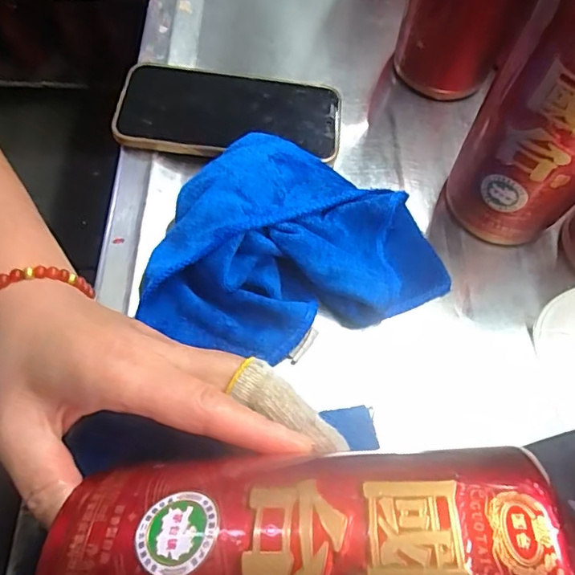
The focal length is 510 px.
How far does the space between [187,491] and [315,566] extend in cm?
5.2

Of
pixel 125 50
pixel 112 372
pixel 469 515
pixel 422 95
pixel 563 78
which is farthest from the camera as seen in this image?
pixel 125 50

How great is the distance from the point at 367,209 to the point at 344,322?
0.238 feet

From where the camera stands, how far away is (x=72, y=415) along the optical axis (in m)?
0.21

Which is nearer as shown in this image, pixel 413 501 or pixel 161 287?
pixel 413 501

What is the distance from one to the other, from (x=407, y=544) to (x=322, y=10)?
44.6 cm

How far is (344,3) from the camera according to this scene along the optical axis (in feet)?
1.50

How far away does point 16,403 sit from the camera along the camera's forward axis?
0.21 meters

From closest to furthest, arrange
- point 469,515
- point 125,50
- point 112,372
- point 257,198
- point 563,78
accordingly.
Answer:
point 469,515
point 112,372
point 563,78
point 257,198
point 125,50

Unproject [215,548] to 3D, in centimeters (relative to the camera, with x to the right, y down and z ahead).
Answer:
(-2.2, 8.1, 15.9)

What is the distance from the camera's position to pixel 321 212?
31.5cm

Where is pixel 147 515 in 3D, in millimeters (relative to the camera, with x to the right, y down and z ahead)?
(-47, 77, 172)

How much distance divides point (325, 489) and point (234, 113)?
286mm

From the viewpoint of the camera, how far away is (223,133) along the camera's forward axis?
14.22 inches

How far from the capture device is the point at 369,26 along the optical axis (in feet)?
1.46

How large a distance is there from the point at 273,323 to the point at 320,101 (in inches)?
7.15

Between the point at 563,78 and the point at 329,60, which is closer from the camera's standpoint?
the point at 563,78

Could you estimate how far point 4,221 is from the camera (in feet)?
0.91

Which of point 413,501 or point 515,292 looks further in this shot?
point 515,292

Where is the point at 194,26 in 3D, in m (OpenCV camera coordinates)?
(-0.077, -0.218, 0.427)

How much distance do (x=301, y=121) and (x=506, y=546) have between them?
11.98 inches

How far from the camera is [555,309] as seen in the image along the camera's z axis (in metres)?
0.30

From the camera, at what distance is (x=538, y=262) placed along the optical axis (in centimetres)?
34.7
